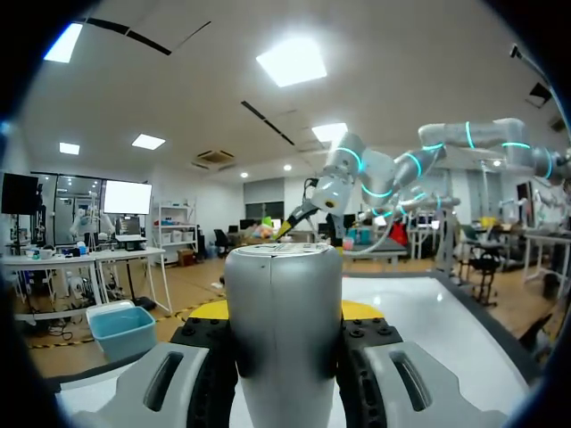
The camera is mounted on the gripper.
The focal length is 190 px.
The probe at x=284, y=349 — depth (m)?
0.06 meters
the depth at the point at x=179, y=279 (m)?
2.88 meters
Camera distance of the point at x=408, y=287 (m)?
0.52 meters
